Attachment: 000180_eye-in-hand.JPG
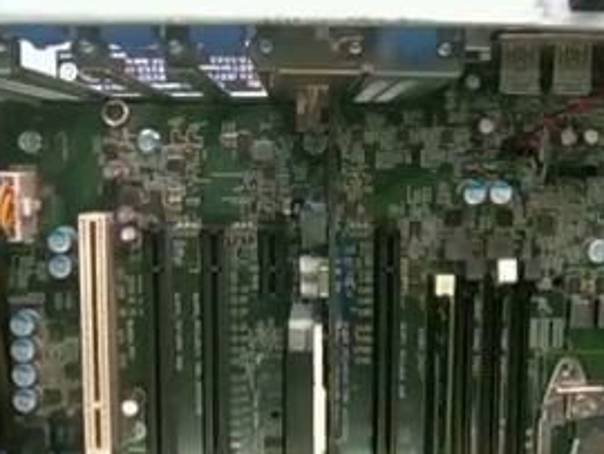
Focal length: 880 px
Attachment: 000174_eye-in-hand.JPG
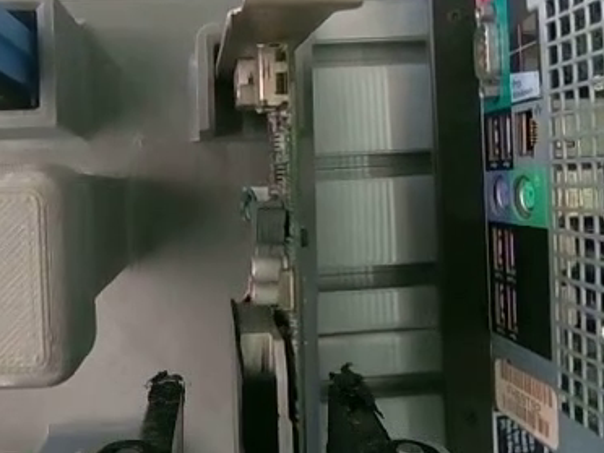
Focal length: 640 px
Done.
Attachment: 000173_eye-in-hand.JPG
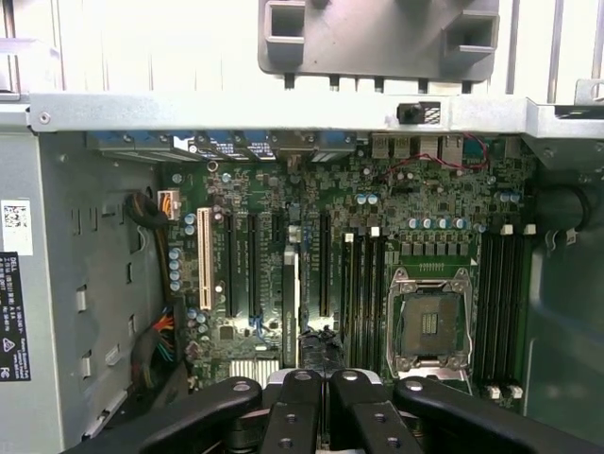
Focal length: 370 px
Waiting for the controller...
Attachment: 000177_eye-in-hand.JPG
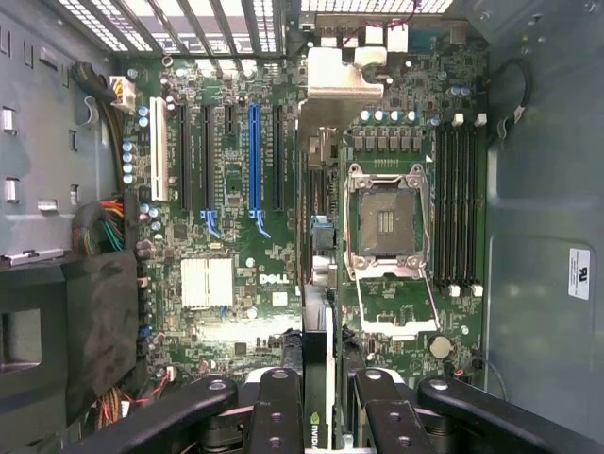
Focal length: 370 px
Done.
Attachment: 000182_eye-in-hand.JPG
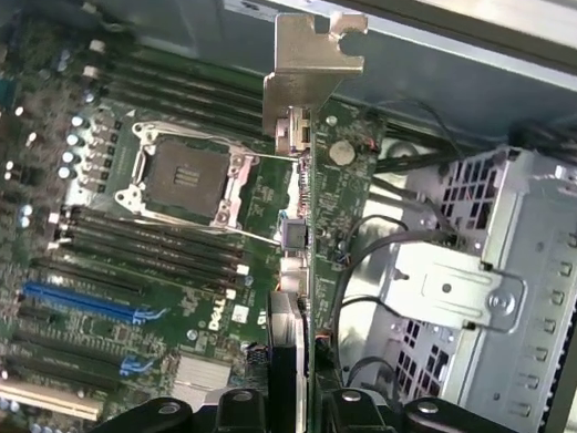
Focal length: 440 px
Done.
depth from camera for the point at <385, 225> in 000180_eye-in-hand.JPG about 31.5 cm
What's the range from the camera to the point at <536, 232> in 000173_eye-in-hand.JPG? about 32.4 cm
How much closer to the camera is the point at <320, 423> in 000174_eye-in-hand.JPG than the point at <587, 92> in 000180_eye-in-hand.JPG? 6.3 cm
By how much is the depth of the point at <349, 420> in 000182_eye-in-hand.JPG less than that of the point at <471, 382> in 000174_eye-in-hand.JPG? 12.9 cm
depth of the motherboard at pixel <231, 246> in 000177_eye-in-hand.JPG about 32.8 cm
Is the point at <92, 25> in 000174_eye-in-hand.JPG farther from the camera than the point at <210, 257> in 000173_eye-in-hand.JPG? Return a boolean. false
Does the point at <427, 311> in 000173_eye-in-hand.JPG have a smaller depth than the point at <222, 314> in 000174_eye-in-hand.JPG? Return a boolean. false
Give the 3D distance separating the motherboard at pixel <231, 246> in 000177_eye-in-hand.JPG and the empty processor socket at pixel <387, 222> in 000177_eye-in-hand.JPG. about 13.9 cm
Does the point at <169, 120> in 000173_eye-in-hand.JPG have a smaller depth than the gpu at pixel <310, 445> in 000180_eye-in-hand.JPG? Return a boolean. true
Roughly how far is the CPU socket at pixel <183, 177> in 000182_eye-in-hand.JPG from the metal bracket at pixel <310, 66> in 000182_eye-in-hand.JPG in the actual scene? about 24.0 cm
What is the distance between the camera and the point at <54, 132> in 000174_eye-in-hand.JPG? about 18.6 cm
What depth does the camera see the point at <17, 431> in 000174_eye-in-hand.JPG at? about 21.2 cm
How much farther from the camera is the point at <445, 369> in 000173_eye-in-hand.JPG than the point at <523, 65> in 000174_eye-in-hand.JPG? 14.6 cm
